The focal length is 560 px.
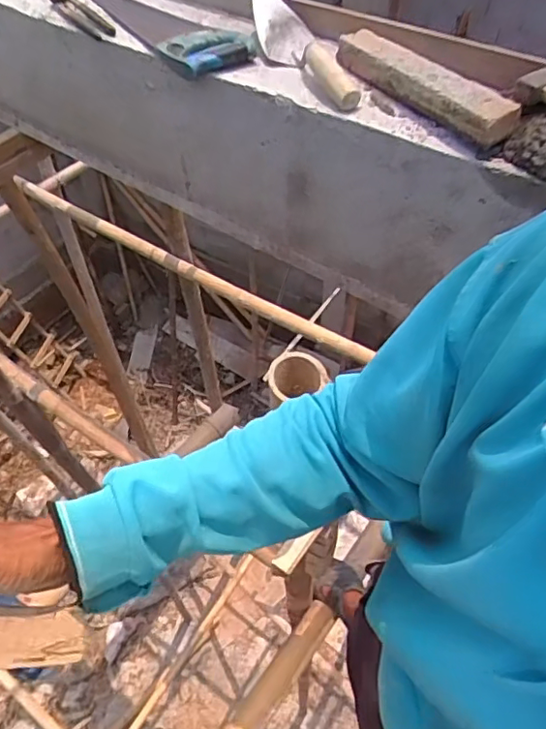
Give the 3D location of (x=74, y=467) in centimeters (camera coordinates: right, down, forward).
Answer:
(-84.1, 43.4, 235.8)

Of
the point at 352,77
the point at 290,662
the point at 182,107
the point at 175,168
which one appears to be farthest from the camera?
the point at 290,662

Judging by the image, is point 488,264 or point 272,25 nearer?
point 488,264

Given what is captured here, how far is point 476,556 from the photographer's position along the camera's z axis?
29.3 centimetres

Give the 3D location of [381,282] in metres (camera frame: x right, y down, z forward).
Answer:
(0.189, -0.143, 0.989)

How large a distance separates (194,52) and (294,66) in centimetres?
15.8

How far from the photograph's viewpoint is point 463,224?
2.650 feet

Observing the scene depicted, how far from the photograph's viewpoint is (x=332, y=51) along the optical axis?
862 millimetres

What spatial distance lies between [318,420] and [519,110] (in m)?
0.522

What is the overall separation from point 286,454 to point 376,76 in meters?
0.642

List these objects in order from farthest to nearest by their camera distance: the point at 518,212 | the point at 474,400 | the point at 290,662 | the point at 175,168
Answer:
the point at 290,662, the point at 175,168, the point at 518,212, the point at 474,400

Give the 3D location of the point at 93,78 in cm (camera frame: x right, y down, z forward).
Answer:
(-33.7, -53.6, 104.2)

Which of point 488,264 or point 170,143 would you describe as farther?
point 170,143

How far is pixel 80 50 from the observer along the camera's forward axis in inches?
40.03

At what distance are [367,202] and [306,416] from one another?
58.4cm

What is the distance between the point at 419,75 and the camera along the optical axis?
0.772 m

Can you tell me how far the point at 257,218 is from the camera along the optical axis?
1.053 meters

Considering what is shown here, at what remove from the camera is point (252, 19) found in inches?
36.37

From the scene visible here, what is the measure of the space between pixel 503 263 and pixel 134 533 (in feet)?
0.957

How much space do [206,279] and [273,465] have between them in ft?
6.057

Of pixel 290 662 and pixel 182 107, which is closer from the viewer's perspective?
pixel 182 107

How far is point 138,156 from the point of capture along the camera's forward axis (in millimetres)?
1149

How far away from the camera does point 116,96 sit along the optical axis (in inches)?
40.91
